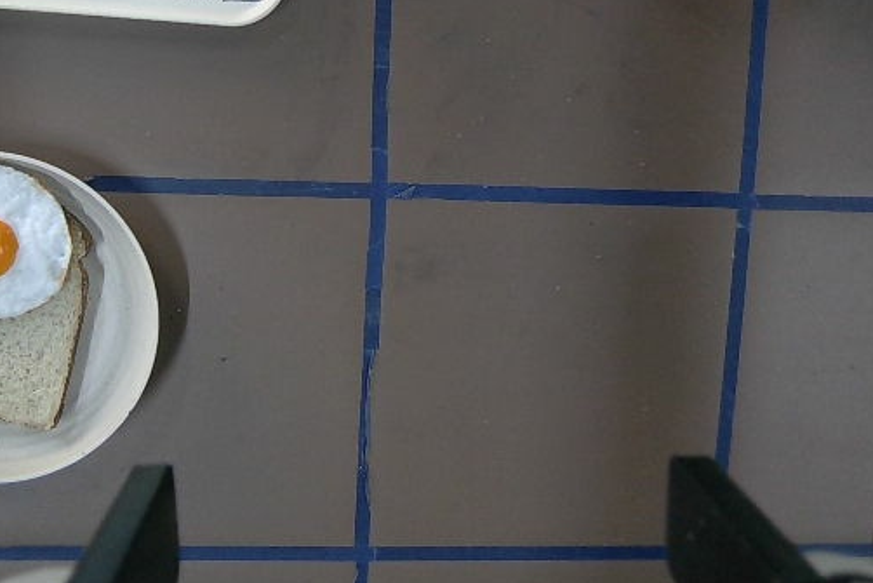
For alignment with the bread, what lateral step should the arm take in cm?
left: 22.5 cm

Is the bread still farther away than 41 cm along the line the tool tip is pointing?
no

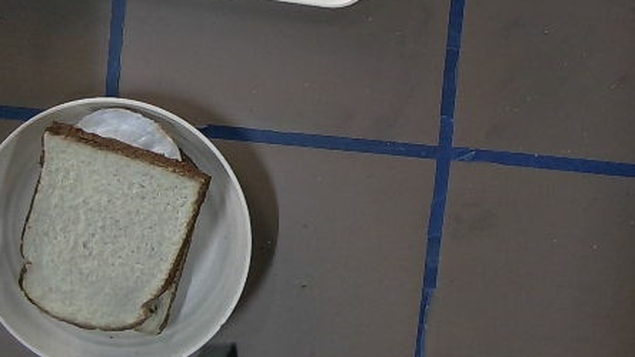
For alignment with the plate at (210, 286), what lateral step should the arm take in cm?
left: 14.1 cm

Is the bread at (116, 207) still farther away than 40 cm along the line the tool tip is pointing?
no

